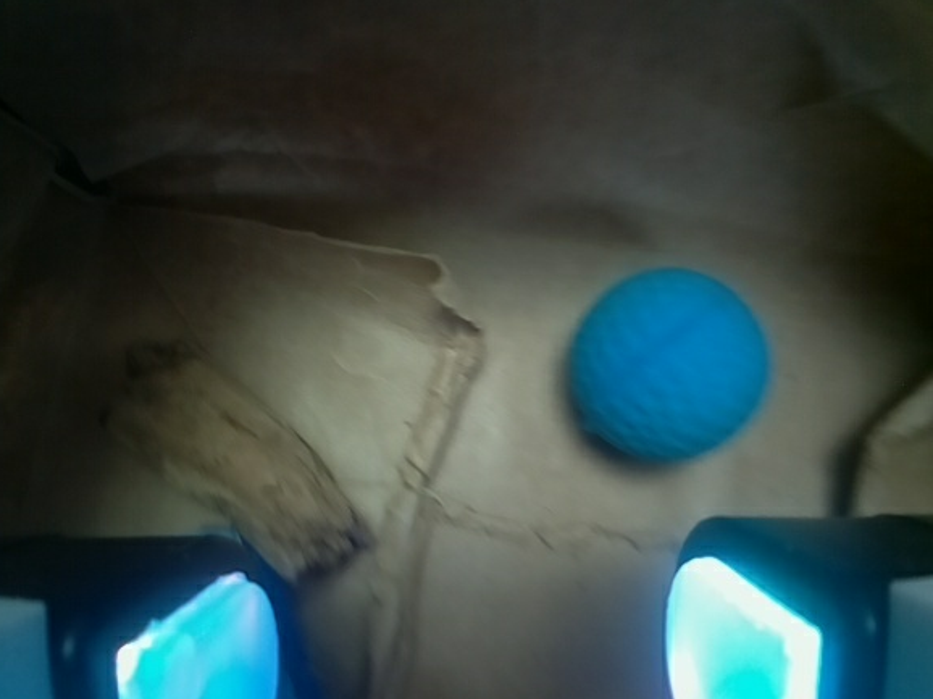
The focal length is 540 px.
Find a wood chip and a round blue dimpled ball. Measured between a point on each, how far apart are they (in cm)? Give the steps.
Wood chip: at (236, 452), depth ≈ 9.9 cm
Round blue dimpled ball: at (672, 362), depth ≈ 9.9 cm
Difference across the image ≈ 8.3 cm
Depth difference = 9.9 - 9.9 = 0.0 cm
Distance = √(difference across the image² + depth difference²) = √(8.3² + 0.0²) = 8.3 cm
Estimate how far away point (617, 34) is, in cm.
9.6
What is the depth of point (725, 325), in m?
0.10
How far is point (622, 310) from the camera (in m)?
0.10
